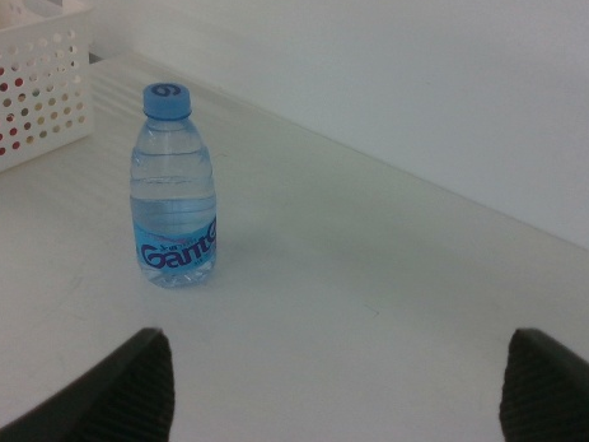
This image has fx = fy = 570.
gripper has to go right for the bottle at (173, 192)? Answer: no
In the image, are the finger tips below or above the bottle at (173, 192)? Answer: below
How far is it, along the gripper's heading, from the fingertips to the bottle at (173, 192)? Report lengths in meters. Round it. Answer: about 0.29 meters
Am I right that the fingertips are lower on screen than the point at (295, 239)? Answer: yes
